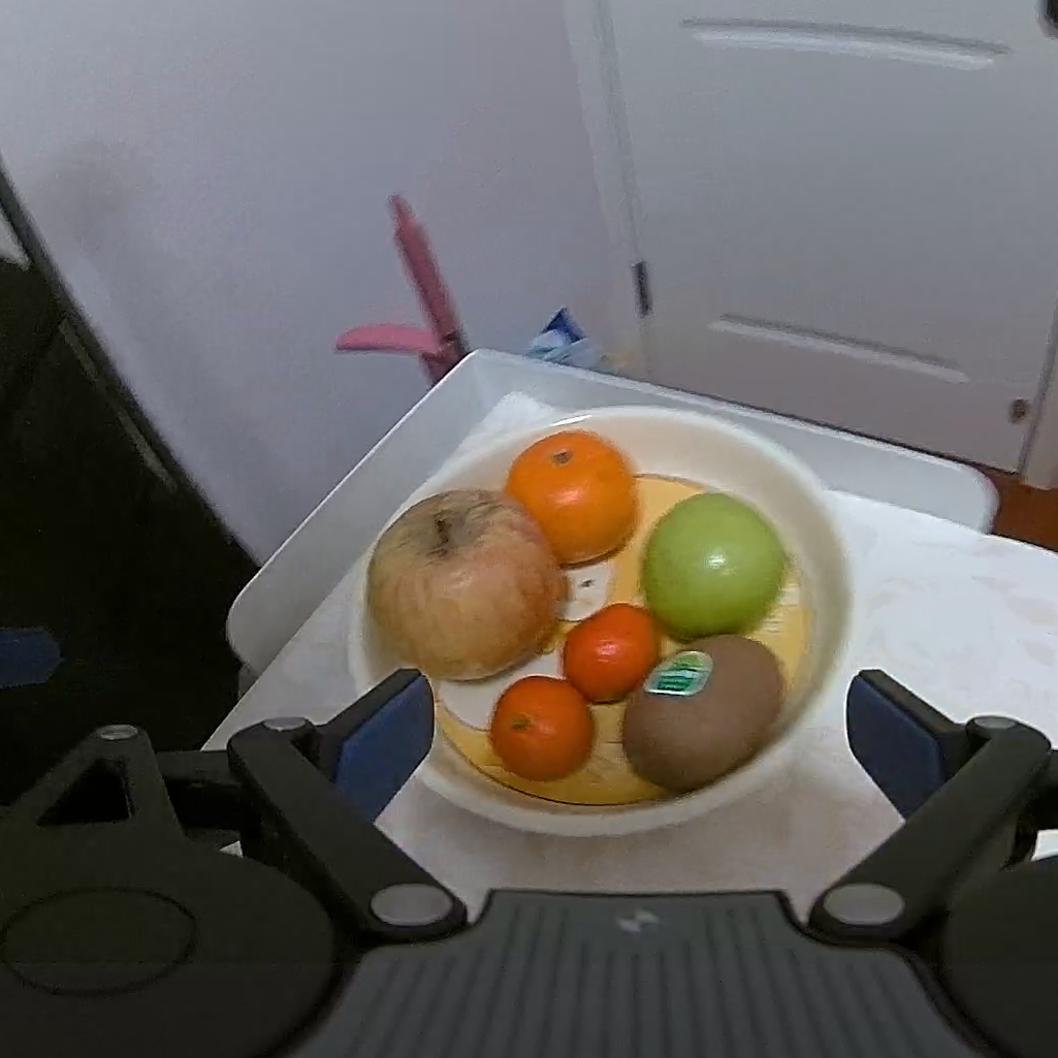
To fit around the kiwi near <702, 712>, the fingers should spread 5.9 cm.
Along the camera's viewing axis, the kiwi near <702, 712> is 23.6 cm out.
